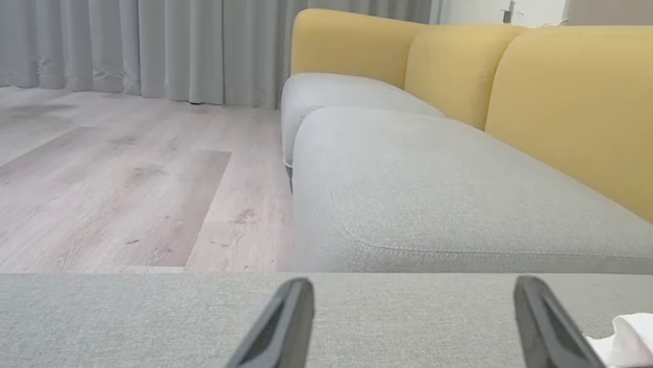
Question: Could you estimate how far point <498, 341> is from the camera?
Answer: 319 mm

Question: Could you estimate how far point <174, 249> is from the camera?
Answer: 1335 mm

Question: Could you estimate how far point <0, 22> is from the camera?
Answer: 3441 mm

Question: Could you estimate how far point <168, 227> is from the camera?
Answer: 1468 mm

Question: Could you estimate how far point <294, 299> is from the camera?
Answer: 95 mm

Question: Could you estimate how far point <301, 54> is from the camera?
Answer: 2818 mm

